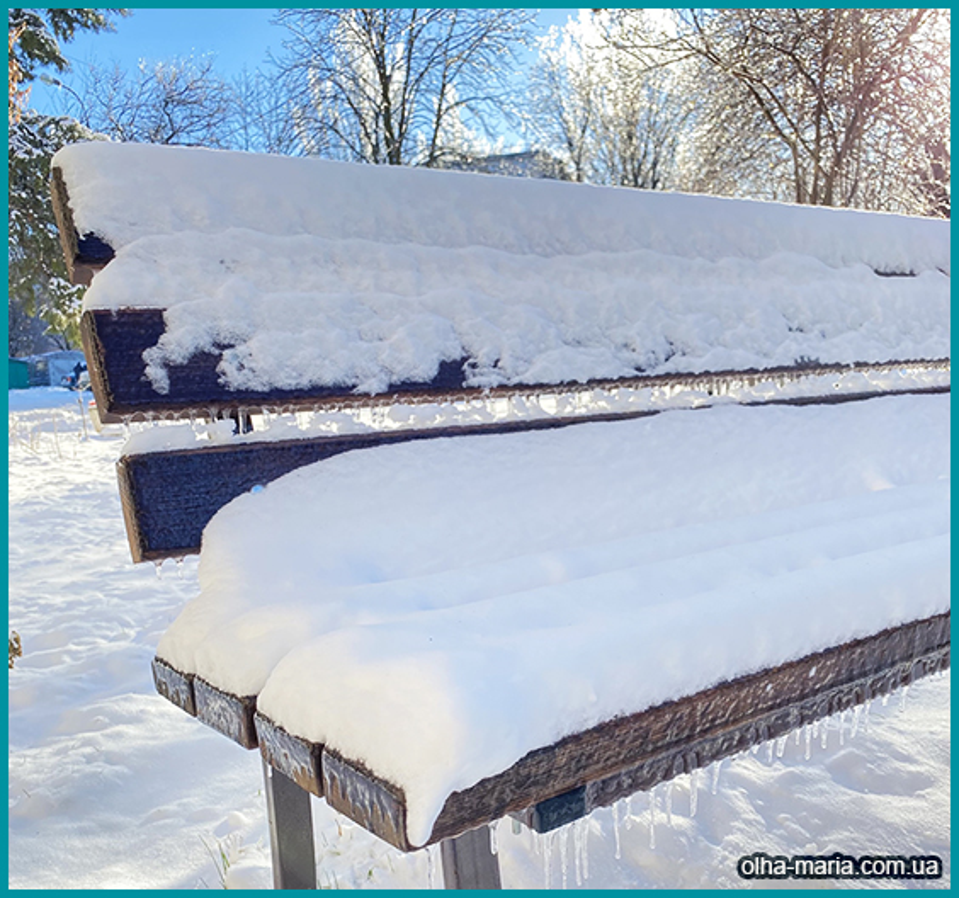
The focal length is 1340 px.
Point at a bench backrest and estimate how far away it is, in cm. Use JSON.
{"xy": [468, 240], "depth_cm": 154.9}
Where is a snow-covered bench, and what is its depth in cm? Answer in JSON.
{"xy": [524, 512], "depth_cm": 149.4}
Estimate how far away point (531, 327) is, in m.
1.548
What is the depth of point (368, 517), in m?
1.437
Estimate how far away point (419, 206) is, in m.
1.523
